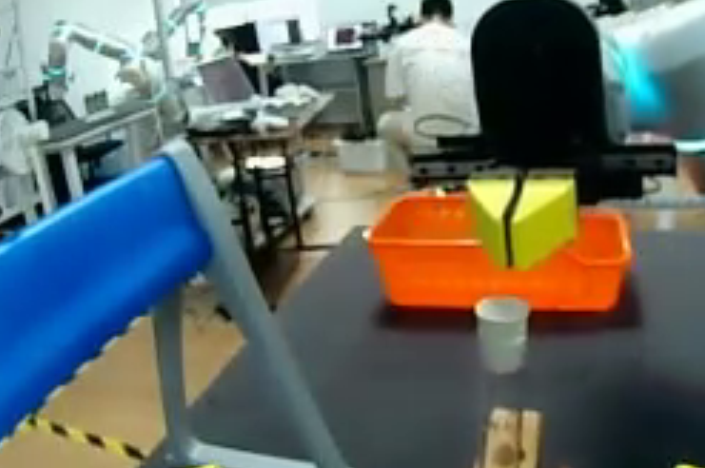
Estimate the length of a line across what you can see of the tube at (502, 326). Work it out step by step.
True size ≈ 7.2 cm
Edges: (502, 298), (502, 372)
Apparent size = 372 - 298 = 74 px
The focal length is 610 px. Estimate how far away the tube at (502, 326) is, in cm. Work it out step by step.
Distance = focal length * true size / apparent size = 610 * 7.2 / 74 = 59.4 cm
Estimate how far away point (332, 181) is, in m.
4.00
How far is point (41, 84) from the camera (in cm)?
402.2
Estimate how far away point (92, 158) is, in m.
4.22
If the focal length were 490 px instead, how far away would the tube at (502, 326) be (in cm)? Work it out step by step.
Distance = focal length * true size / apparent size = 490 * 7.2 / 74 = 47.7 cm
